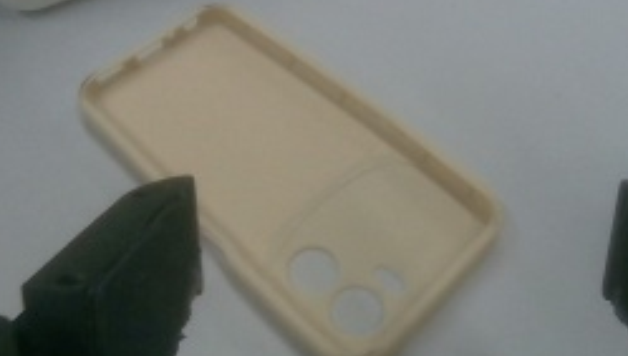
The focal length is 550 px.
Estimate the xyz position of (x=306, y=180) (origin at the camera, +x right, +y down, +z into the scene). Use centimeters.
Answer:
(-0.2, 0.1, 20.7)

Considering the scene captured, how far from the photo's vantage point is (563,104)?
0.217 metres

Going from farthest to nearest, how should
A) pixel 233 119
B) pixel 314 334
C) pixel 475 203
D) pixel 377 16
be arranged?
pixel 377 16 > pixel 233 119 > pixel 475 203 > pixel 314 334

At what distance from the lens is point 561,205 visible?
0.193 m

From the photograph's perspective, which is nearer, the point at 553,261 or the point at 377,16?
the point at 553,261

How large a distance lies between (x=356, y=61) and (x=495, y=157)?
0.074 m

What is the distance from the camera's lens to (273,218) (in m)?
0.200

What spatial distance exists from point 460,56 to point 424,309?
0.117 meters

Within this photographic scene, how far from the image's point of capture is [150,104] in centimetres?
23.4

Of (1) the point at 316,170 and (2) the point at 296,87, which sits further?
(2) the point at 296,87

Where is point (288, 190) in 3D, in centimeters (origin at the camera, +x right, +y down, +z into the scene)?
(-0.9, 0.5, 20.6)

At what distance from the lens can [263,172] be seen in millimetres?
211

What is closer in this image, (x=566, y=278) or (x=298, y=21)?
(x=566, y=278)

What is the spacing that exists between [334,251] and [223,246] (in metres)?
0.039

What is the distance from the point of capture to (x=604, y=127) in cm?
20.9

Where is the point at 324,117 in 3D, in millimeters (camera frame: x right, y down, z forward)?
(5, -25, 223)

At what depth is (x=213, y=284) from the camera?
7.42 inches

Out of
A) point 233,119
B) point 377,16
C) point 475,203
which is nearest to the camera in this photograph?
point 475,203

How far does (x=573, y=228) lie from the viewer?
18.7cm

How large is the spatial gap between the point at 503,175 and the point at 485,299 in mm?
50

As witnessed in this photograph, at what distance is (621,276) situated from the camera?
0.295 feet

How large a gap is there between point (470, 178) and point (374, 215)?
39 mm

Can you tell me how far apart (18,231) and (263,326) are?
99 mm
